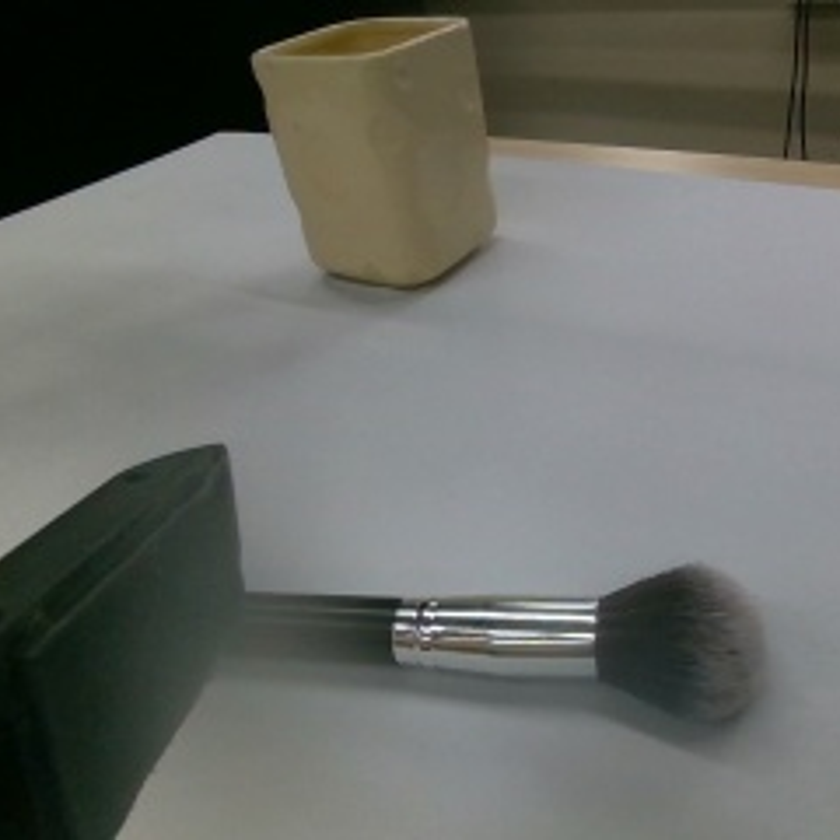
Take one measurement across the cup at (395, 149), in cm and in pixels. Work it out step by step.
Actual span: about 9.6 cm
Edge pixels: (289, 180), (484, 124)
Span in pixels = sqrt((484 - 289)^2 + (180 - 124)^2) = 203 px
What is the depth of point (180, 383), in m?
0.326
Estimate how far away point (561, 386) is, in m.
0.291
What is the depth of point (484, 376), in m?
0.303
